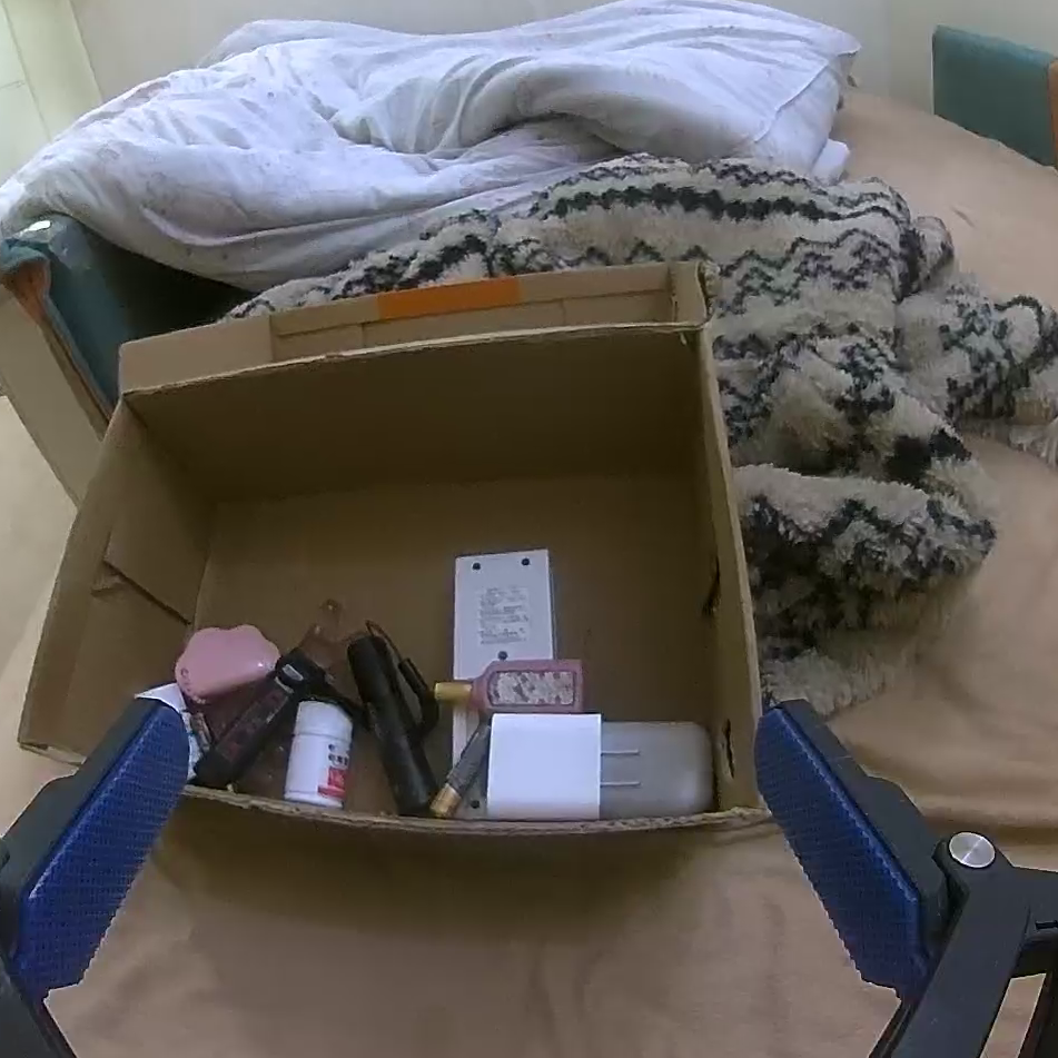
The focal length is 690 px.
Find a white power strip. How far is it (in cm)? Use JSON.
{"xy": [501, 615], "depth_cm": 30.3}
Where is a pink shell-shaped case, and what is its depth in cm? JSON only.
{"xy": [224, 661], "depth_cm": 32.4}
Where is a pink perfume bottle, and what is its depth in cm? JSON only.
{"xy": [520, 685], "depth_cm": 27.0}
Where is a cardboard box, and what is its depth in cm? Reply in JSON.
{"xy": [416, 454], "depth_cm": 34.8}
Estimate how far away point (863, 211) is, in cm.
42.0
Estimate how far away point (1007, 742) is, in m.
0.226
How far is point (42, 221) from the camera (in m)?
0.530
